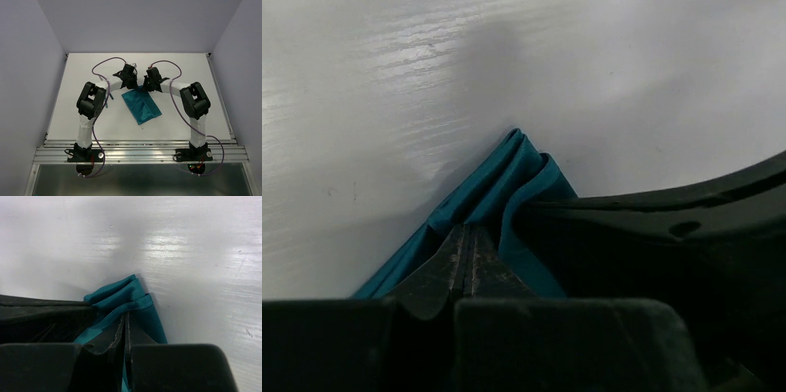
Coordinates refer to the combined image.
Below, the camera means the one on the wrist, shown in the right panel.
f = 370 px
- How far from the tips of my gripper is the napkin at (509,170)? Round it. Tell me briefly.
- Around 0.03 meters to the napkin at (509,170).
